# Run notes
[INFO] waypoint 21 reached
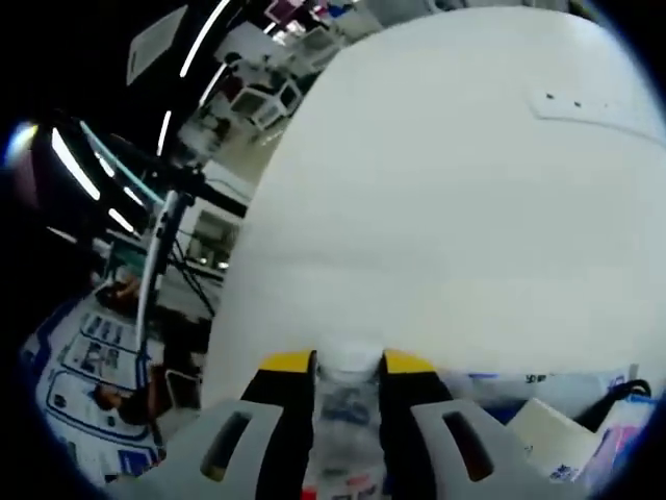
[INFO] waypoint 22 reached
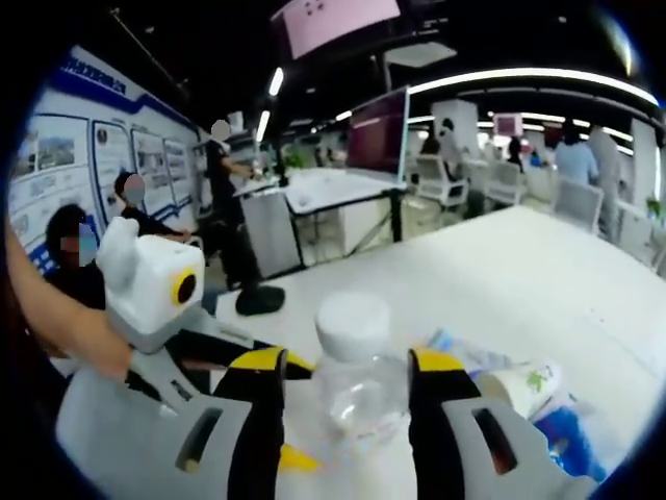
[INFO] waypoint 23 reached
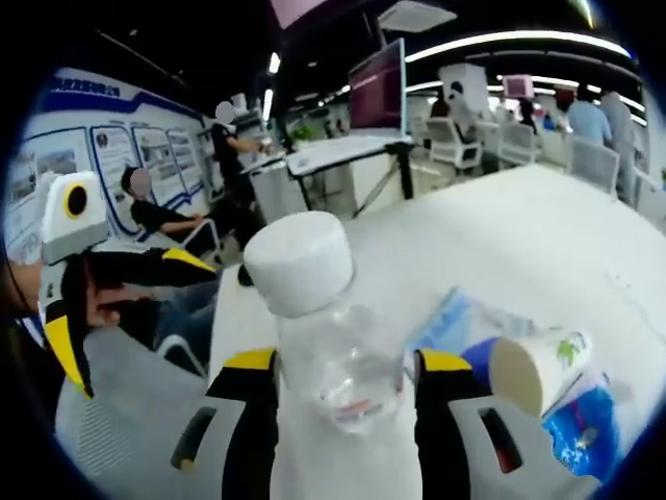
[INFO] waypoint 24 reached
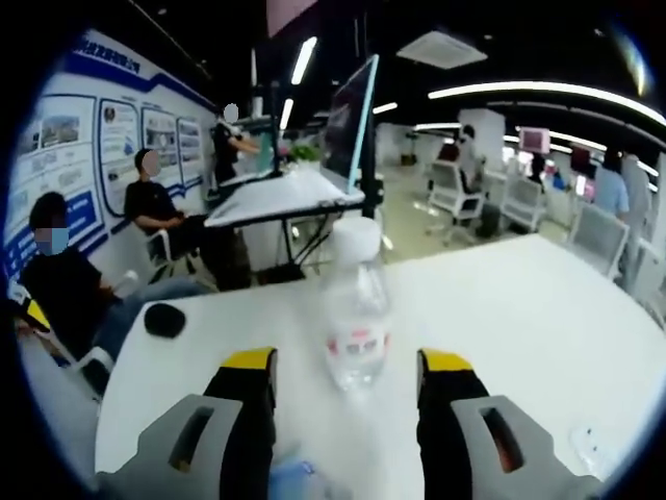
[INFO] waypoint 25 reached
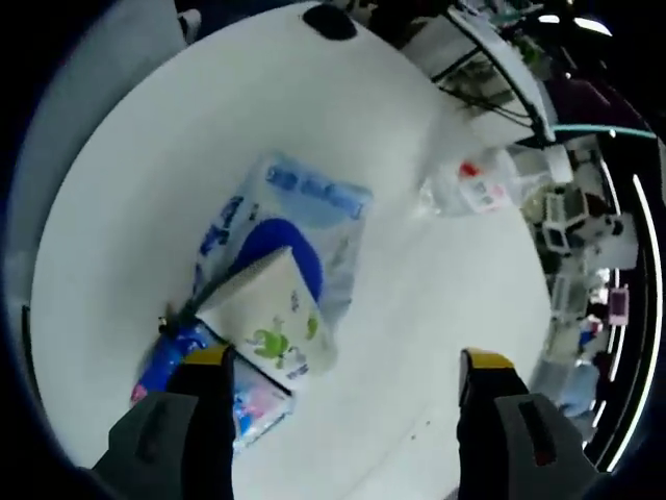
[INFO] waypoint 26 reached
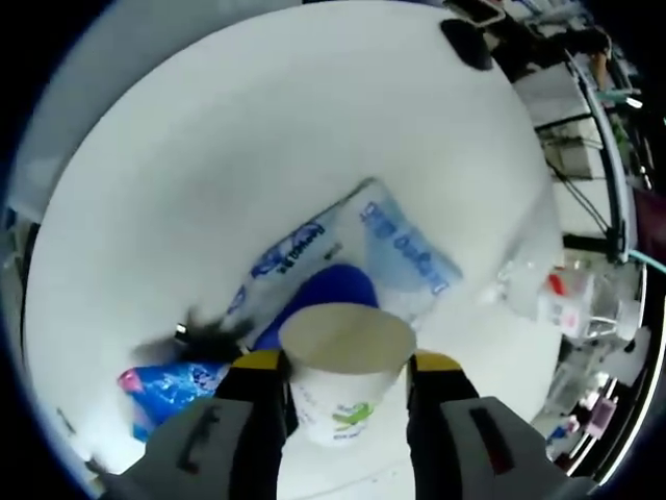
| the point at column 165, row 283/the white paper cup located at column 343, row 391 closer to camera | The white paper cup located at column 343, row 391. |
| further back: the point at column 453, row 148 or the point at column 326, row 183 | The point at column 453, row 148. |
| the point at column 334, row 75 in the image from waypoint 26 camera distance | 0.14m. |
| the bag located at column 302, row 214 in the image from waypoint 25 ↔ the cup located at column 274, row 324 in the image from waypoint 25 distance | 0.10m. |
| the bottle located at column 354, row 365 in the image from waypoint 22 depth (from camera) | 0.09m. |
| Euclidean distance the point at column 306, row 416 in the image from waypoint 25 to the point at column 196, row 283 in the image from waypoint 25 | 0.17m. |
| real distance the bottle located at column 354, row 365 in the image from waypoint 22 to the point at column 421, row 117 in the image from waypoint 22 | 5.58m. |
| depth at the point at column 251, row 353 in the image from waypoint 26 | 0.09m. |
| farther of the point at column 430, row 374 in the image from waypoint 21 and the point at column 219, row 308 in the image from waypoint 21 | The point at column 219, row 308 in the image from waypoint 21. |
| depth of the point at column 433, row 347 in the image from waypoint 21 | 0.13m. |
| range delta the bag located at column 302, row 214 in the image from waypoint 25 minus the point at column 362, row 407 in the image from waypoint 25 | -0.03m. |
